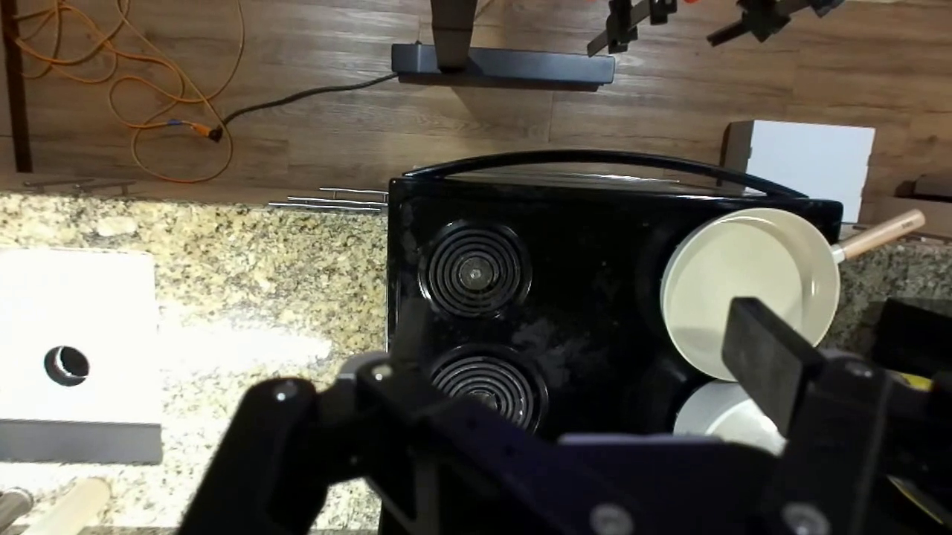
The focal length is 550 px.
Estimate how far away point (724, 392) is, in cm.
92.5
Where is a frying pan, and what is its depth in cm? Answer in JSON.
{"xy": [758, 255], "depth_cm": 89.6}
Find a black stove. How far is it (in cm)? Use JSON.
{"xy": [533, 257], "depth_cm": 88.7}
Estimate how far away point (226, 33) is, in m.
1.548
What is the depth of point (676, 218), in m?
0.898
